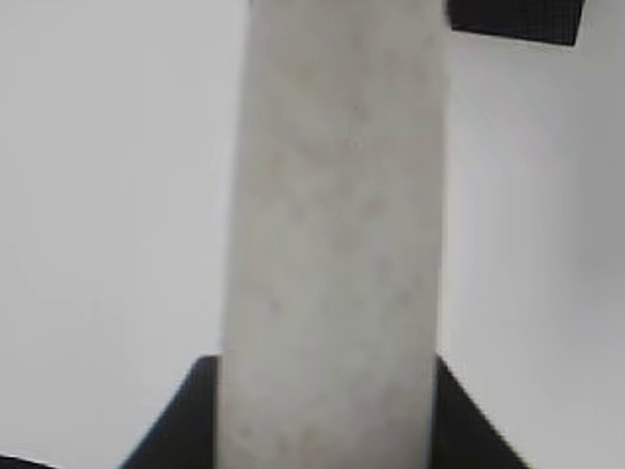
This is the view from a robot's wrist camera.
Comparing the surface at x=111, y=203 with the knife handle at pixel x=336, y=190, the nearer to the camera is the knife handle at pixel x=336, y=190.
Out of the surface at x=89, y=448 and the surface at x=523, y=127, the one further from the camera is the surface at x=89, y=448.
The depth of the surface at x=109, y=251 is 0.272 m.
In the real scene, the surface at x=109, y=251 and the knife handle at pixel x=336, y=190 are separated by 0.193 m, point to point.
The distance from the camera to the surface at x=580, y=381 is 0.264 m.
